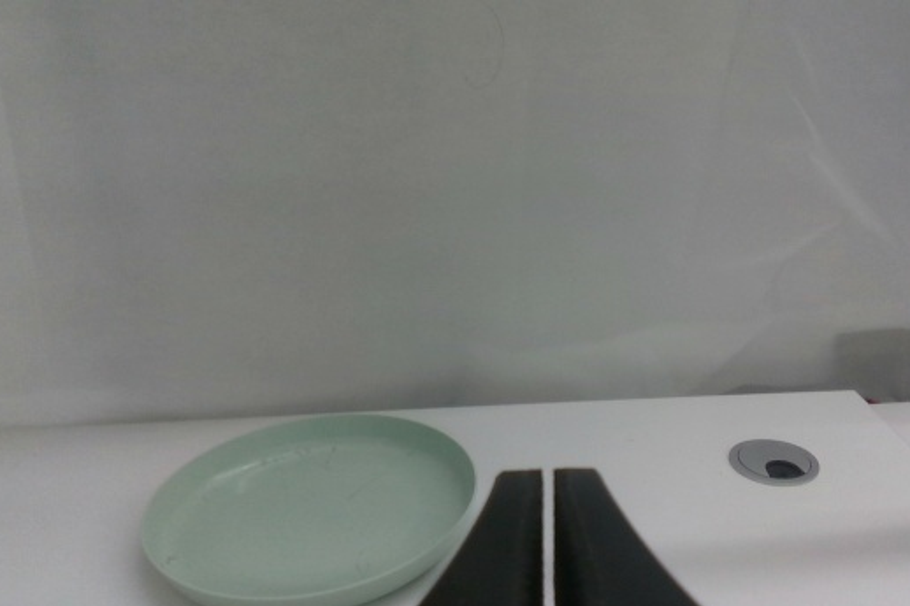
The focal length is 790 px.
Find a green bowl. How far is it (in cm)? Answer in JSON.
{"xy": [317, 510], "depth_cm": 47.3}
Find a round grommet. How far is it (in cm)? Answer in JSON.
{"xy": [770, 462], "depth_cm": 51.8}
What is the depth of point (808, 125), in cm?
59.4
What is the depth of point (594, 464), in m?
0.523
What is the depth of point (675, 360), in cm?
64.4
